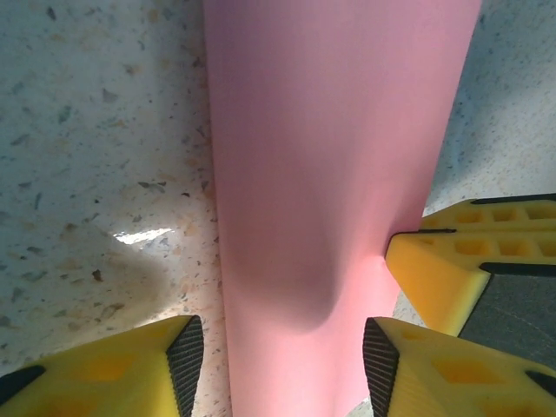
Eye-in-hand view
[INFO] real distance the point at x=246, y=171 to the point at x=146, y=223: 1.2 in.
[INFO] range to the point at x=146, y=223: 3.4 in.
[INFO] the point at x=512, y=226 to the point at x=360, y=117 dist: 3.0 in.
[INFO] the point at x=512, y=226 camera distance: 4.7 in.
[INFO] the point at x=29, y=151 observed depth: 2.6 in.
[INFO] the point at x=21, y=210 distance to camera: 2.7 in.
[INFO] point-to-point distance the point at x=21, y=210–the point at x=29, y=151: 0.5 in.
